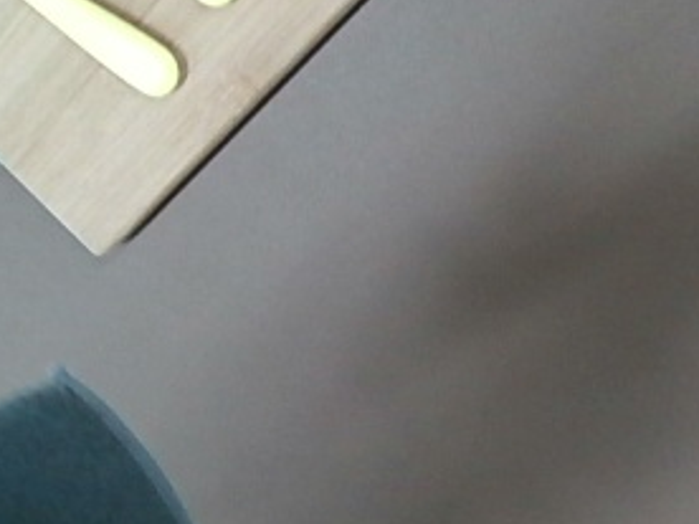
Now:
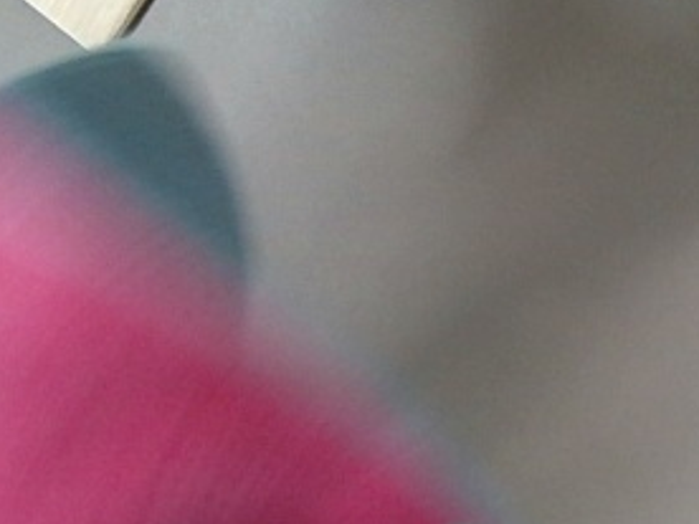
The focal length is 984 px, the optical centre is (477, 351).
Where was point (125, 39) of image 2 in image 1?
[125, 244]
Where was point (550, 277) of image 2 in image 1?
[483, 491]
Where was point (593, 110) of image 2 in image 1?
[533, 349]
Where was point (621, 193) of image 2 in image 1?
[552, 423]
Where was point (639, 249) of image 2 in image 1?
[565, 474]
